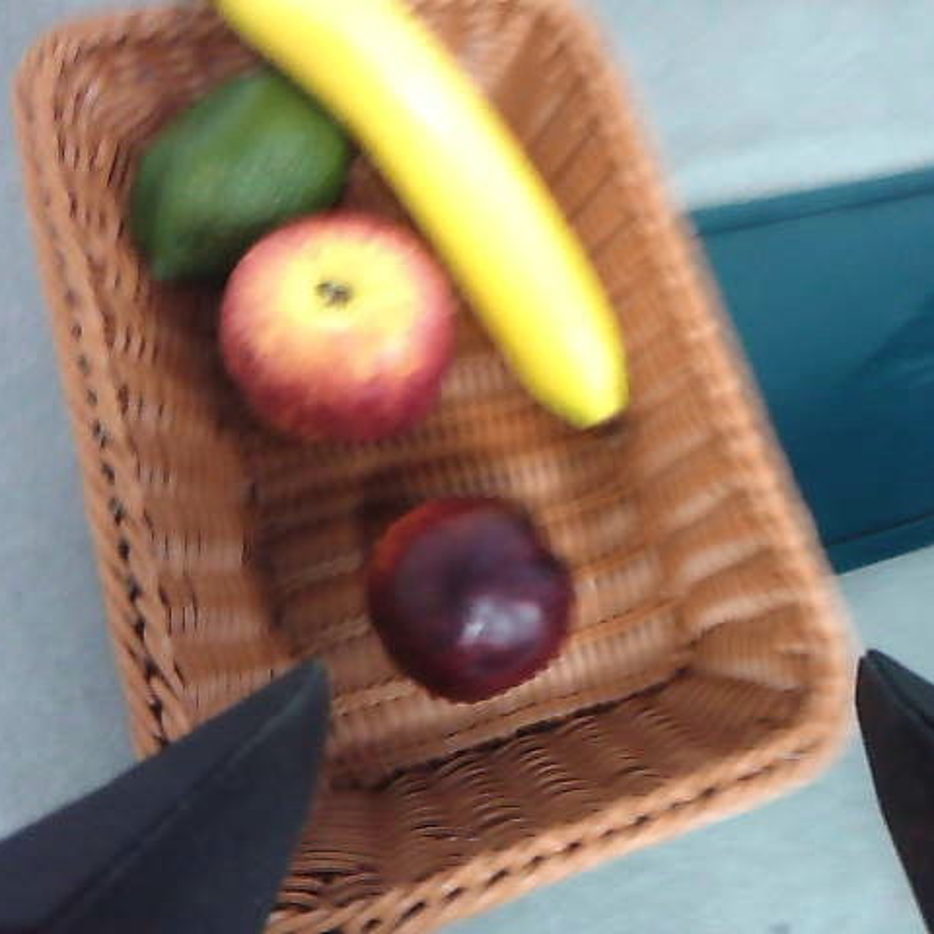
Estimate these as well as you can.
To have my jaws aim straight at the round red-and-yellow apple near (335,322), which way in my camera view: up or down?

up

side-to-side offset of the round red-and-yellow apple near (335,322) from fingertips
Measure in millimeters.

left by 75

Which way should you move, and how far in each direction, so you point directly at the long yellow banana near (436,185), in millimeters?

left by 53 and up by 56

